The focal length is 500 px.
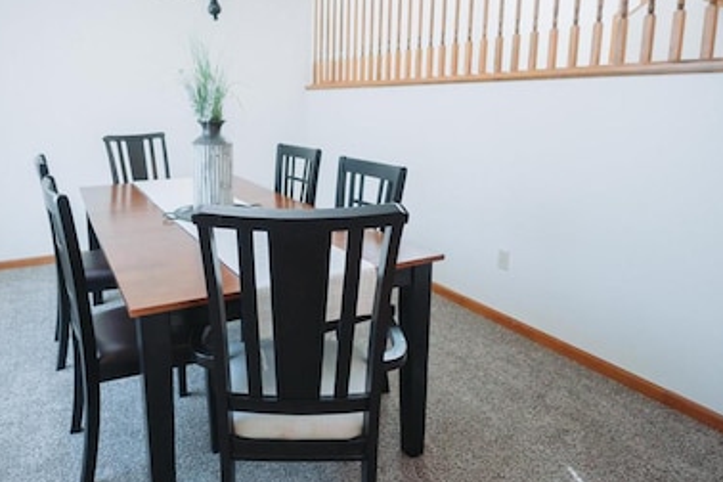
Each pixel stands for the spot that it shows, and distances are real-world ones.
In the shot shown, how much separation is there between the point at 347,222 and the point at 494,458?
1.31 m

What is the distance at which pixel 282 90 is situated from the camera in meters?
4.32

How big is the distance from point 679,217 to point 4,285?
3728 mm

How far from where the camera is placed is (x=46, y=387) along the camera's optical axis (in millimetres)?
2071

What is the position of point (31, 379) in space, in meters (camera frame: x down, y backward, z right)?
(0.63, -2.11, -1.49)

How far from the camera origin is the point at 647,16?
7.53ft

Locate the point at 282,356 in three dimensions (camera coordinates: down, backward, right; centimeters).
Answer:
(27, -122, -20)

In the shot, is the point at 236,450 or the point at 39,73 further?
the point at 39,73

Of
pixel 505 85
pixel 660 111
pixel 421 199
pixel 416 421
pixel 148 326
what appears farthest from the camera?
pixel 421 199

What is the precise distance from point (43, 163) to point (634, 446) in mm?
2493

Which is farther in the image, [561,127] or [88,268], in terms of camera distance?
[561,127]

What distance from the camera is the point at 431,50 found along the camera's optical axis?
328 centimetres

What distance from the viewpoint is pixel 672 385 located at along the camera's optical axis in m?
2.42

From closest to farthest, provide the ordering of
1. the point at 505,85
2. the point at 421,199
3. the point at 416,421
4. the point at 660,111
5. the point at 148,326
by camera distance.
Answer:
1. the point at 148,326
2. the point at 416,421
3. the point at 660,111
4. the point at 505,85
5. the point at 421,199

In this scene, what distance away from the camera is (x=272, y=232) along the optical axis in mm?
1042

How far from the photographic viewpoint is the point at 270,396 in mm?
1278

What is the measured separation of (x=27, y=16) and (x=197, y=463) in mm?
3173

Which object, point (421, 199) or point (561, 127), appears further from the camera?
point (421, 199)

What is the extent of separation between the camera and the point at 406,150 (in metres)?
3.50

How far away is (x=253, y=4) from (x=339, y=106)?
1140 millimetres

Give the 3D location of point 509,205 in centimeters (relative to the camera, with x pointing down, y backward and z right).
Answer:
(-21, -292, 77)

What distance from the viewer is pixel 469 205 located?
3149 mm

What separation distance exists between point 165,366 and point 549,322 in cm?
211
